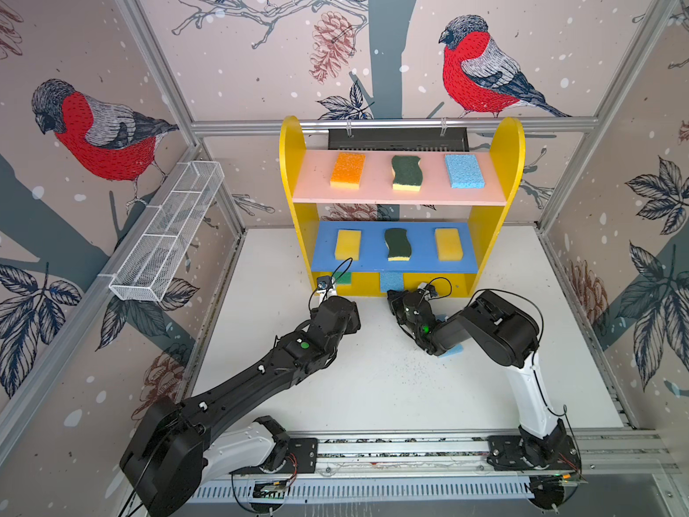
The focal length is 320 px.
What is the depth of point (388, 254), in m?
0.940
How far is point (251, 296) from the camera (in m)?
1.045
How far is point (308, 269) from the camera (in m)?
0.931
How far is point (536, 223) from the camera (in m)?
1.268
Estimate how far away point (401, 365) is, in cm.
89.0
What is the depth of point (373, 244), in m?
0.985
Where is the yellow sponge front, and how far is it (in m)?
(450, 246), 0.962 m
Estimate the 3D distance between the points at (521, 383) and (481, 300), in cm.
16.5
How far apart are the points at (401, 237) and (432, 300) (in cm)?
21.3
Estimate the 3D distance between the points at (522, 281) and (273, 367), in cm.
85.9
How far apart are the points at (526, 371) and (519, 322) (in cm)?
8.9
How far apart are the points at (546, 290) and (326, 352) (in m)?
0.798
